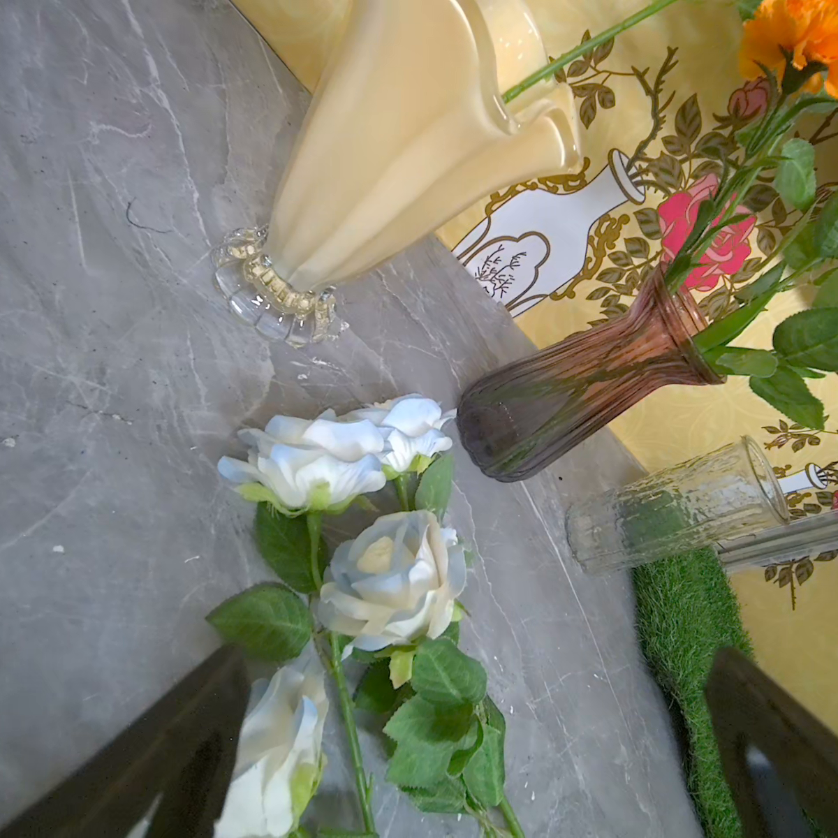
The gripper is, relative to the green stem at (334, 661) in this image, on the right.
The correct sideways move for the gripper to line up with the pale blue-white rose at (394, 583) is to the left.
